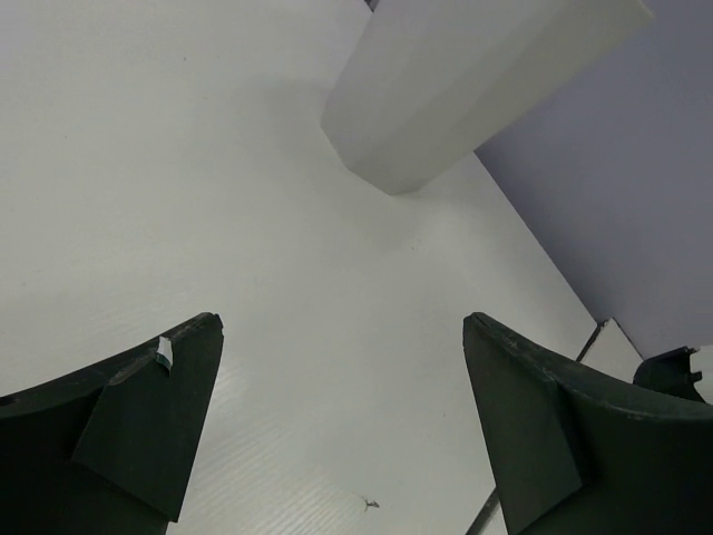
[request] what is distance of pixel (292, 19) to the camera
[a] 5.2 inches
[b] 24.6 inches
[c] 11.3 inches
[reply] [b] 24.6 inches
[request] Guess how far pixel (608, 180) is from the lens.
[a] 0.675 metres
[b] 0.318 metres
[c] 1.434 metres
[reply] [a] 0.675 metres
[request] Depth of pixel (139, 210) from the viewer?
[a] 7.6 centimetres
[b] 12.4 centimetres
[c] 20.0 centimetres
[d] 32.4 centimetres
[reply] [d] 32.4 centimetres
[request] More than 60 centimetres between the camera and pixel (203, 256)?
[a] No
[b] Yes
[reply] [a] No
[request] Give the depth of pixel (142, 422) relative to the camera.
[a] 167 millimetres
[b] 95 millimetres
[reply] [b] 95 millimetres
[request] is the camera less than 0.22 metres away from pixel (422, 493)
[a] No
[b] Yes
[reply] [a] No
